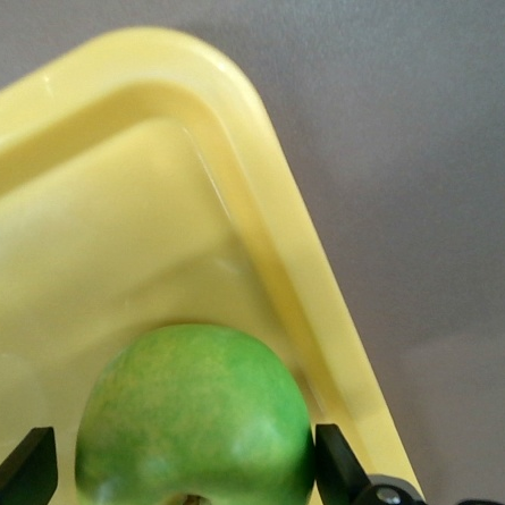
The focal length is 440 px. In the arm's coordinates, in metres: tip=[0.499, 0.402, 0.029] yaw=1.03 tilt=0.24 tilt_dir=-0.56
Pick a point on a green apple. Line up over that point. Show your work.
Green apple: pixel (195, 424)
Going straight down, the gripper lands at: (185, 434)
Error right in the image ≈ 0.005 m
Error up in the image ≈ 0.026 m
Image right, in the arm's axes = (cos(yaw), sin(yaw)) = (cos(1.03), sin(1.03)) = (0.515, 0.857)
Image up, in the arm's axes = (-sin(yaw), cos(yaw)) = (-0.857, 0.515)
Move = error right × image right + error up × image up = 0.005 × (0.515, 0.857) + 0.026 × (-0.857, 0.515) = (-0.020, 0.018) m
New position = tip + move = (0.499, 0.402) + (-0.020, 0.018) = (0.479, 0.420) m
Length of the move = √((-0.020)² + 0.018²) = 0.027 m
Lined up to begin with (within 0.02 m)? 0.027 ≥ 0.02, so no
